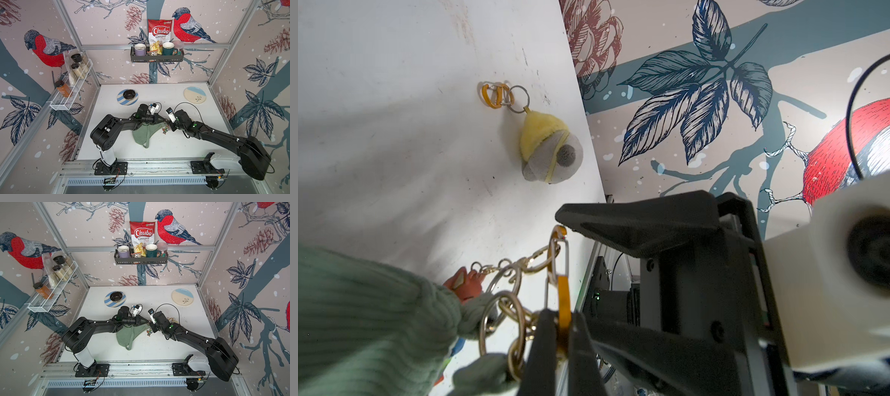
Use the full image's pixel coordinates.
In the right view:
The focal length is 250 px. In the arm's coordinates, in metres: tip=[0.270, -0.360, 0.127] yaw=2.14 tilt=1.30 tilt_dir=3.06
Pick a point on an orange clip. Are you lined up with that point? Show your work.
Orange clip: pixel (562, 295)
Going straight down, the gripper lands at: (375, 315)
Gap right in the image ≈ 0.005 m
Gap up in the image ≈ 0.009 m
Image right, in the arm's axes = (cos(yaw), sin(yaw)) = (cos(2.14), sin(2.14)) = (-0.539, 0.842)
Image up, in the arm's axes = (-sin(yaw), cos(yaw)) = (-0.842, -0.539)
Move = gap right * image right + gap up * image up = 0.005 * (-0.539, 0.842) + 0.009 * (-0.842, -0.539) = (-0.010, -0.001) m
Target = tip + move = (0.270, -0.360) + (-0.010, -0.001) = (0.260, -0.361) m
Length of the move = sqrt((-0.010)^2 + (-0.001)^2) = 0.010 m
Lined up (within 0.02 m)? 0.010 < 0.02, so yes
